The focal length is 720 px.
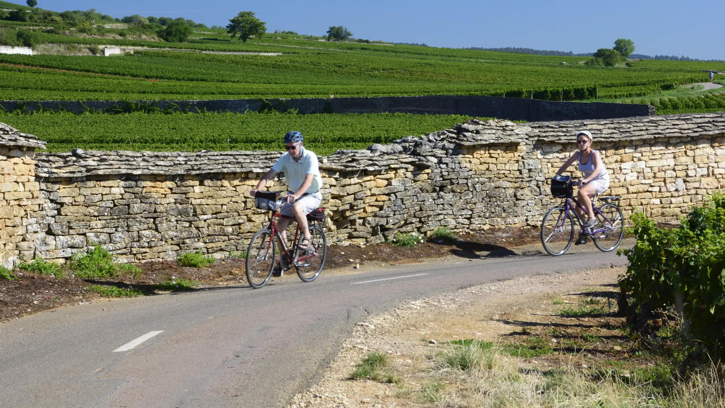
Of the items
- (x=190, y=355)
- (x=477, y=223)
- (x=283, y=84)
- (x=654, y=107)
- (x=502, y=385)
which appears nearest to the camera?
(x=502, y=385)

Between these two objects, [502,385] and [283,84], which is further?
[283,84]

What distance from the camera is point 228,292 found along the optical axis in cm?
997

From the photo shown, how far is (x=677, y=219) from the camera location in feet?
56.6

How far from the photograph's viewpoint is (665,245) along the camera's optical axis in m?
6.89

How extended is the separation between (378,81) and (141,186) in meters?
64.8

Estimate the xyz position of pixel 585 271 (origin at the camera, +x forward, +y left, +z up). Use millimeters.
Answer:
(11656, -3608, -1083)

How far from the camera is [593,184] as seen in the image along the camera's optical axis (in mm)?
13070

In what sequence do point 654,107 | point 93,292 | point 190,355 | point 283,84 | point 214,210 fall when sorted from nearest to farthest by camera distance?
1. point 190,355
2. point 93,292
3. point 214,210
4. point 654,107
5. point 283,84

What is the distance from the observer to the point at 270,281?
35.6 feet

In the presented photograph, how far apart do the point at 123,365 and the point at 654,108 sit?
112 ft

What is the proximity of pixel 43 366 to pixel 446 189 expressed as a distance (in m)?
10.1

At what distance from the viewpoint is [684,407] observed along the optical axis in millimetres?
5148

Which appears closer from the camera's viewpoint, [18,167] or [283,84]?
[18,167]

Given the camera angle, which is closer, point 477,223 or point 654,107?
point 477,223

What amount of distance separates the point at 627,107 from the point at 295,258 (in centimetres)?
2899

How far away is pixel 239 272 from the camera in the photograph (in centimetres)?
1173

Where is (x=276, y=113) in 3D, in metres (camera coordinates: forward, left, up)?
(44.12, 5.25, 5.53)

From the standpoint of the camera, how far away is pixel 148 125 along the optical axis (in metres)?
35.2

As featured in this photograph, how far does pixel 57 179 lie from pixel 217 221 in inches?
106

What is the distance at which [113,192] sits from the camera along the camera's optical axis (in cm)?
1171

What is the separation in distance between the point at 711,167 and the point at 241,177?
11548 mm

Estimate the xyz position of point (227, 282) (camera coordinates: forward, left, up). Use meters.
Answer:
(11.12, 2.08, -1.21)
